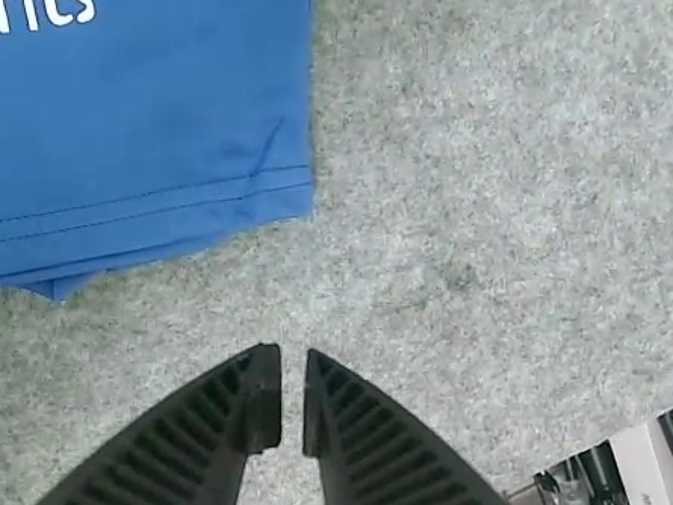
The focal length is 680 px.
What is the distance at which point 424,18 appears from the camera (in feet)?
0.848

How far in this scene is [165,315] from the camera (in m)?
0.260

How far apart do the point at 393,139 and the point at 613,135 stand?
0.094 meters

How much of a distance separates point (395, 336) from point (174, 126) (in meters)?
0.124

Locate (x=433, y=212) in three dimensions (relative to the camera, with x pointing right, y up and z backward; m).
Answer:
(0.039, 0.016, -0.276)

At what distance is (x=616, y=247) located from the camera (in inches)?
11.70

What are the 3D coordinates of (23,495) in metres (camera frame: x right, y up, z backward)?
(-0.120, -0.093, -0.262)

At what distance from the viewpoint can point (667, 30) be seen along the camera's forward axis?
11.04 inches

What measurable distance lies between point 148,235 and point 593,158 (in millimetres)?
182

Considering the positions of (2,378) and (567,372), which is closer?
(2,378)

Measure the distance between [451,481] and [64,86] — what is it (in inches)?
7.06

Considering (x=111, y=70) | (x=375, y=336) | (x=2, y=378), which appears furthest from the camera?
(x=375, y=336)

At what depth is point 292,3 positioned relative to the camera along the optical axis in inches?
9.08

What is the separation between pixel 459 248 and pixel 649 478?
0.989m

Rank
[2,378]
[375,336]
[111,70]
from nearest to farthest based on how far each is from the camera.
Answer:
1. [111,70]
2. [2,378]
3. [375,336]

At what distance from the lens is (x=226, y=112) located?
23.1 cm

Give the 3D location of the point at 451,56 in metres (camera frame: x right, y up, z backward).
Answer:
(0.044, 0.076, -0.264)

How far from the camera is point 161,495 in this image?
9.1 centimetres

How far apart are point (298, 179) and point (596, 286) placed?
14.7 centimetres

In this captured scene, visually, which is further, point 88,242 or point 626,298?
point 626,298

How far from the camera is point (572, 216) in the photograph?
29.0 centimetres

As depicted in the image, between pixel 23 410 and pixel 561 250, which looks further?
pixel 561 250

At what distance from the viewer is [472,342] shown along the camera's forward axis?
0.960 feet
